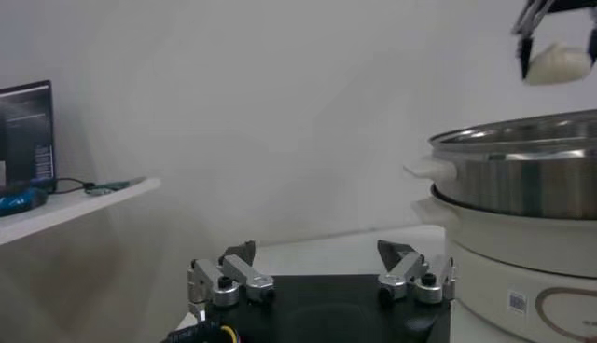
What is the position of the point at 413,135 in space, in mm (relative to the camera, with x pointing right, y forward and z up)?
(250, 680, 86)

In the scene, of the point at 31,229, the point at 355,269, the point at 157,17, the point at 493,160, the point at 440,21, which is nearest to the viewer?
the point at 493,160

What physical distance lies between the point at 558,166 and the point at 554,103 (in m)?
0.509

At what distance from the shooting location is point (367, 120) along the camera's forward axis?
68.4 centimetres

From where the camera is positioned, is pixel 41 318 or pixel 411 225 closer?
pixel 411 225

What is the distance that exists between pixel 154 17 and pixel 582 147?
79.6cm

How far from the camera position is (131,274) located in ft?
2.609

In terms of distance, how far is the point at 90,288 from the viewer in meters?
0.813

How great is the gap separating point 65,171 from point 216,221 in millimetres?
409

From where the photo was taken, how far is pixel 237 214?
746 millimetres

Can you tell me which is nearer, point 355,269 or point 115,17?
point 355,269

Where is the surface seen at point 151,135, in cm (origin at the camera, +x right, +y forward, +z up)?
(-36.1, 73.5, 9.3)

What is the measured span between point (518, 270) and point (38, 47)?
3.391 feet

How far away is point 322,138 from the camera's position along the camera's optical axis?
27.55 inches

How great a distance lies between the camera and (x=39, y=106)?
0.682m

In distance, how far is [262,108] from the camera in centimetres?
70.2

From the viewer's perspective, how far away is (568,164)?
259 mm

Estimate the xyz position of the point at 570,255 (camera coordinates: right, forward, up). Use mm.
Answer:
(245, 277, -74)

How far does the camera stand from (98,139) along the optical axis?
74.9 centimetres

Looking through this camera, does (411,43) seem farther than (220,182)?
No

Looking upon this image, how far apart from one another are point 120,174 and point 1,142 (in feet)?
0.821

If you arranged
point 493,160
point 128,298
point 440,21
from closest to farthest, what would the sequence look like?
point 493,160, point 440,21, point 128,298

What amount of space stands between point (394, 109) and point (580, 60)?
1.041 feet
